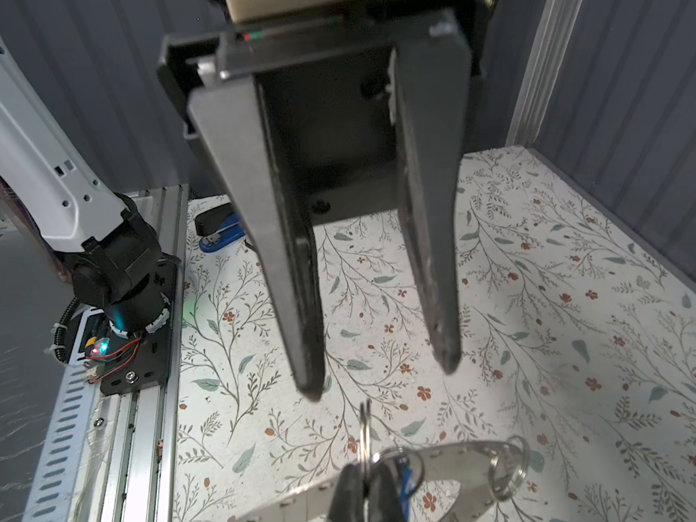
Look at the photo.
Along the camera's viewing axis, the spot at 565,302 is 49.1 centimeters out.
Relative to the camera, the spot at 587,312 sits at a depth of 47.8 centimeters.
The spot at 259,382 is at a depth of 42.7 centimeters.
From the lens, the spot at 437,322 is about 8.8 centimeters away.
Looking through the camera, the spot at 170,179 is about 72.3 centimeters away.
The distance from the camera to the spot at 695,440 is 35.7 centimeters.
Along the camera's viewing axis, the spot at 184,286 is 53.8 centimeters out.
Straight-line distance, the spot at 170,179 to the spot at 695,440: 85.7 centimeters.
